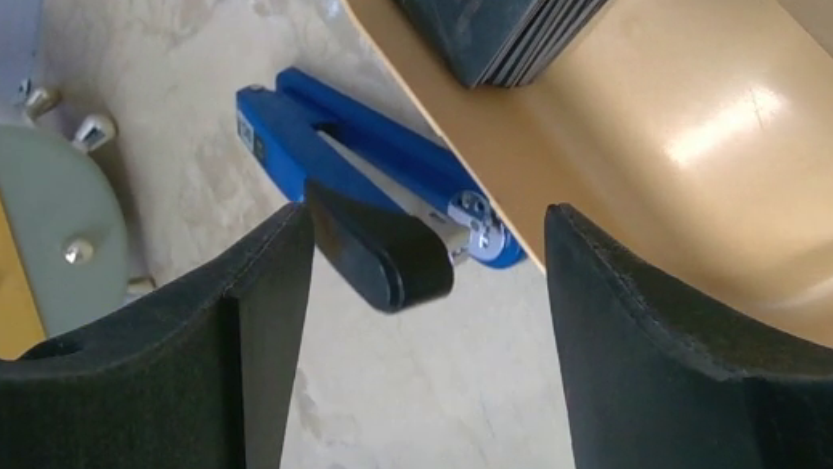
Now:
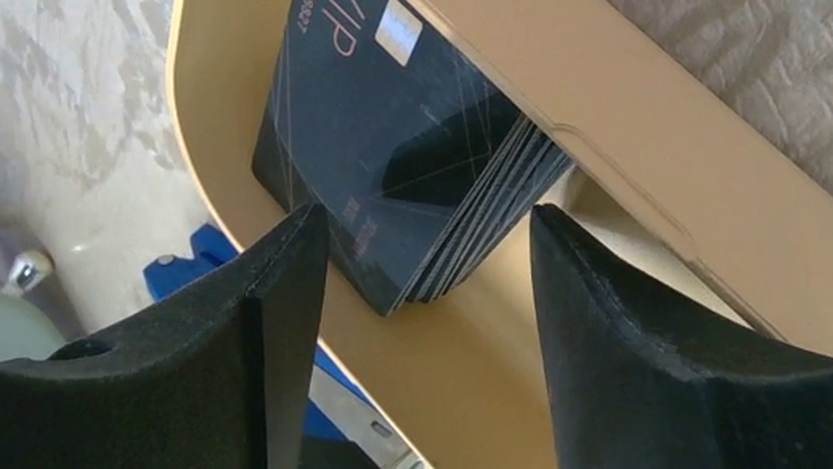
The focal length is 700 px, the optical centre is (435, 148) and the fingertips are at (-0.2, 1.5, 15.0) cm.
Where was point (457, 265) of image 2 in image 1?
[541, 43]
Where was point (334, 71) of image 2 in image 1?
out of view
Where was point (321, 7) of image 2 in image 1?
out of view
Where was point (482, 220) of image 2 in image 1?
out of view
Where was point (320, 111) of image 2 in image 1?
out of view
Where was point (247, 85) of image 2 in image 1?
out of view
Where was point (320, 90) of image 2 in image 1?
out of view
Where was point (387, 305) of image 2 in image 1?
[472, 79]
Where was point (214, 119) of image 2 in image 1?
out of view
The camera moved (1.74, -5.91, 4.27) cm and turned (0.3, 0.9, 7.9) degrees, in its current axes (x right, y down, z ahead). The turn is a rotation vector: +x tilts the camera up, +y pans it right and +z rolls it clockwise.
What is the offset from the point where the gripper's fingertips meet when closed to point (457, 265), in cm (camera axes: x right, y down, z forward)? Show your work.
Match in image 1: (541, 43)
Lens distortion: small
With the camera's turn undone = (541, 43) rotated by (-0.3, -0.9, -7.9) degrees = (515, 34)
Parallax in y = 34 - 265 = -231 px
Pixels from centre = 34 - 148 = -114 px
Depth = (focal length × move down - pixels from centre × move ahead) / parallax = (700 × (-5.91) - (-114) × 4.27) / (-231) = (-4137 - (-486.78)) / (-231) = -3650.22 / (-231) = 15.8 cm
Right of the camera = (x - centre x) × depth / focal length = (457 - 435) × 15.8 / 700 = 0.5 cm
Down from the camera = (y - centre y) × depth / focal length = (265 - 148) × 15.8 / 700 = 2.6 cm
Offset = (right, down, depth) - fingertips = (0.5, 2.6, 15.8) - (-0.2, 1.5, 15.0) = (0.7, 1.1, 0.8) cm
Between the fingers? maybe
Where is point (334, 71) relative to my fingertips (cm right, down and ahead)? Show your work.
Match in image 1: out of view, so can't triangulate
Depth by eye ≈ 14.3 cm
Right of the camera = (x - centre x) × depth / focal length = (334 - 435) × 14.3 / 700 = -2.1 cm
Down from the camera = (y - centre y) × depth / focal length = (71 - 148) × 14.3 / 700 = -1.6 cm
Offset = (right, down, depth) - fingertips = (-2.1, -1.6, 14.3) - (-0.2, 1.5, 15.0) = (-1.9, -3.1, -0.7) cm
Between the fingers? no
